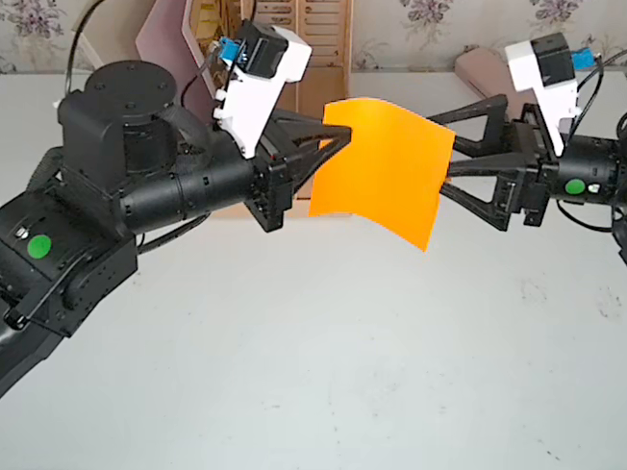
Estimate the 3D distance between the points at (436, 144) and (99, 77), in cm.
25.6
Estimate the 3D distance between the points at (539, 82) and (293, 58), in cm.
19.8
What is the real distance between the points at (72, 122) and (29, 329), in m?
0.124
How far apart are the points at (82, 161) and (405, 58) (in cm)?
88.2
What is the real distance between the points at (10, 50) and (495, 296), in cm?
90.0
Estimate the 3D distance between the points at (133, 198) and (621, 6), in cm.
100.6
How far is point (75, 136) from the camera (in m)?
0.423
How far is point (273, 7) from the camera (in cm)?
117.8
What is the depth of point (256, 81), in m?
0.480
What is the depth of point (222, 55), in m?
0.470
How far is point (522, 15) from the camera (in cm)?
119.7
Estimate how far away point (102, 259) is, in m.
0.436
